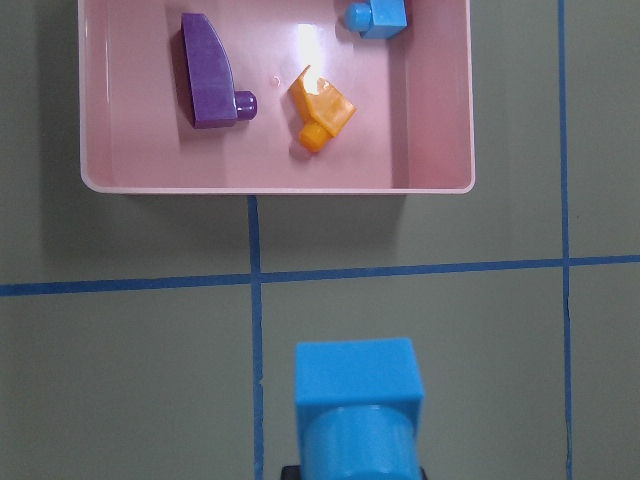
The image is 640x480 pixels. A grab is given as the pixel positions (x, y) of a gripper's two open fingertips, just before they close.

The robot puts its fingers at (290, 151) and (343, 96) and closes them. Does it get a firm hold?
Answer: Yes

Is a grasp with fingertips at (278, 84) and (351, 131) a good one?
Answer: Yes

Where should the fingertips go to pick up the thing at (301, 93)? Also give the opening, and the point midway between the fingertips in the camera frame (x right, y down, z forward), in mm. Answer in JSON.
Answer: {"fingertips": [[279, 79], [336, 147]], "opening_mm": 87, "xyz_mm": [-12, -130, 470]}

